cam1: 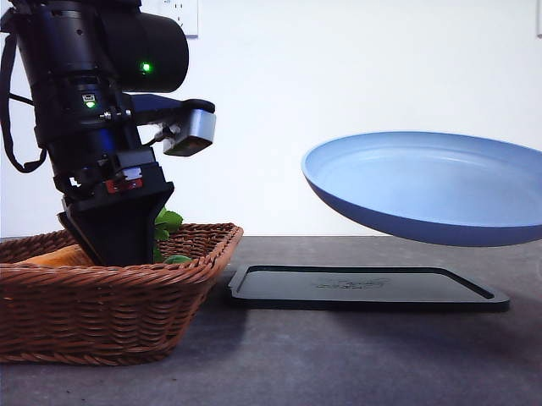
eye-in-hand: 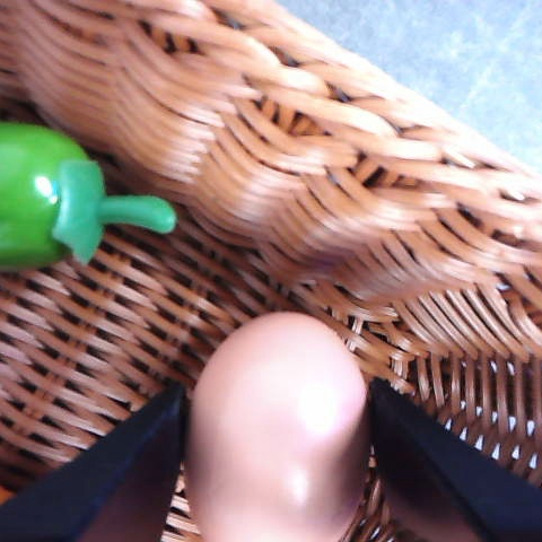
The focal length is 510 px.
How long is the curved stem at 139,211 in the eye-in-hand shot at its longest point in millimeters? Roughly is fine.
It's 16 millimetres long.
